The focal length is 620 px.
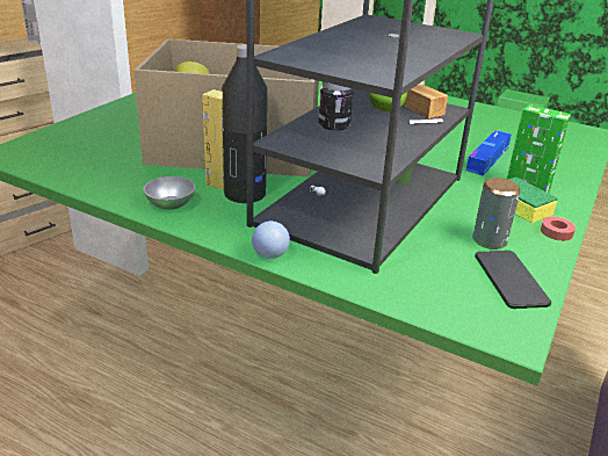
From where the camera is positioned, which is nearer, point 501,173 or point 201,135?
point 201,135

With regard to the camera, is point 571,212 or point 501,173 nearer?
point 571,212

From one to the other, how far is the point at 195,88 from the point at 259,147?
29.0cm

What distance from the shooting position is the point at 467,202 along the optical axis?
51.81 inches

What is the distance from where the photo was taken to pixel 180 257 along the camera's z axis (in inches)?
104.37

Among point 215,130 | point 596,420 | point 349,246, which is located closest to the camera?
point 349,246

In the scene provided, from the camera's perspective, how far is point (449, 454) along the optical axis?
72.73 inches

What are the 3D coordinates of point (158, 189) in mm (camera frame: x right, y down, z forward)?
(-300, -79, 1268)

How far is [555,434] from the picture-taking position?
6.322ft

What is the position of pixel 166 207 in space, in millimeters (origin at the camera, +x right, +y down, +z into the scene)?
(-269, -41, 1208)

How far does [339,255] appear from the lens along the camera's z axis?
111.1 cm

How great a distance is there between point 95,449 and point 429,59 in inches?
56.93

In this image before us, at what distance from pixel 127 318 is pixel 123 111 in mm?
918

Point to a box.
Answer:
(489, 152)

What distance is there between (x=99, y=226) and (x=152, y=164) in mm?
1216

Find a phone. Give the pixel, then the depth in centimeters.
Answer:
(512, 280), 106.6 centimeters

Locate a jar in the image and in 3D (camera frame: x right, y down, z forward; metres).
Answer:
(335, 107), at (0.059, -0.226, 1.149)

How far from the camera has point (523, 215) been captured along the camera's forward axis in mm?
1262

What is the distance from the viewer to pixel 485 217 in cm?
113.5

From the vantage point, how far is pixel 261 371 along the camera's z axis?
2098mm
